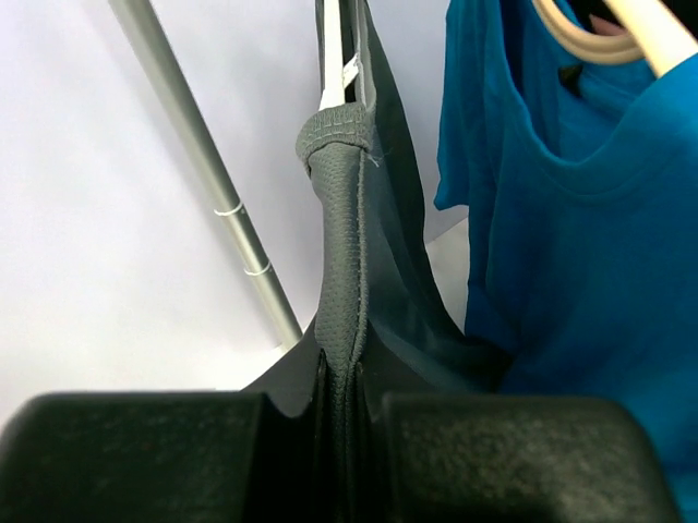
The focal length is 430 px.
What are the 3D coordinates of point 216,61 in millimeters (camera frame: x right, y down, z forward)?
(-123, -187, 386)

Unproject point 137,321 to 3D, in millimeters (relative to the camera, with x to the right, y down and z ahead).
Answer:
(-242, 64, 480)

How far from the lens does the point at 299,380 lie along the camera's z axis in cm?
8.5

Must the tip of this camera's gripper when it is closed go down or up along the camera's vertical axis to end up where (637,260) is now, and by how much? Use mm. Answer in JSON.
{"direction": "up", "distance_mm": 21}

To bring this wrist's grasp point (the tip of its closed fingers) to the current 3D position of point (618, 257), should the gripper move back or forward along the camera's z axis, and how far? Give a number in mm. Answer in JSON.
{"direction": "forward", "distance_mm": 43}

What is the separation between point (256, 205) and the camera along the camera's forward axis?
48.6cm

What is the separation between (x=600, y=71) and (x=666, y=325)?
0.113 meters

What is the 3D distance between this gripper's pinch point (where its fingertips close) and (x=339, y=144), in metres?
0.062

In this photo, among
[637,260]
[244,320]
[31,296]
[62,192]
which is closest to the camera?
[637,260]

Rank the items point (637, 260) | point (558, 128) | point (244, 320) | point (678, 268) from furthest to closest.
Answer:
1. point (244, 320)
2. point (558, 128)
3. point (637, 260)
4. point (678, 268)

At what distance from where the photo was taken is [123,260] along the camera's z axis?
1.427ft

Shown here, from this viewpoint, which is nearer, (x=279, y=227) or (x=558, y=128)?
(x=558, y=128)

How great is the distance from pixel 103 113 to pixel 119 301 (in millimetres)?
197

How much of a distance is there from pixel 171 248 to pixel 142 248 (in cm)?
2.9

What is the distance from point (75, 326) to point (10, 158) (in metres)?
0.182

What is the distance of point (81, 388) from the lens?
0.483 metres

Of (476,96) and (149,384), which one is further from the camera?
(149,384)

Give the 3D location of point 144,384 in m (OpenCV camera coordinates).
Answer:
(-0.258, 0.149, 0.529)

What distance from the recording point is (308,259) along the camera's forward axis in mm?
570

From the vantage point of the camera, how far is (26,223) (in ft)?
1.214

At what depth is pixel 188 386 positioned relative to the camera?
1.871 feet

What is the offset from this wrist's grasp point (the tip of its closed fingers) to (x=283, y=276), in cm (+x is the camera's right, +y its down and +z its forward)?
(-8.7, -0.5, 41.2)

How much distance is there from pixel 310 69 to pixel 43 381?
0.439m

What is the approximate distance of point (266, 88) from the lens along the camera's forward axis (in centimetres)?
42.4

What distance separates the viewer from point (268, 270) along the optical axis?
36.7 centimetres

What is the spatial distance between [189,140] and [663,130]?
9.81 inches

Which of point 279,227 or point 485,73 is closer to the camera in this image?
point 485,73
